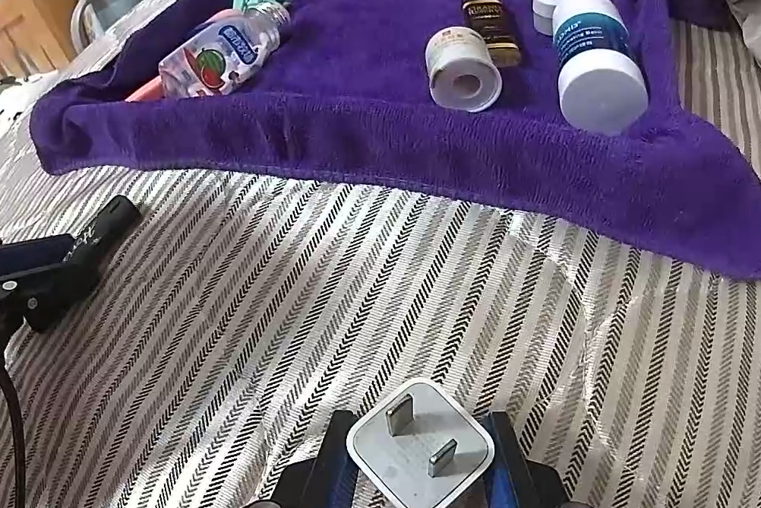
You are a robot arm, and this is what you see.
Could a parallel gripper set to 1 cm close around the white plug?
Answer: no
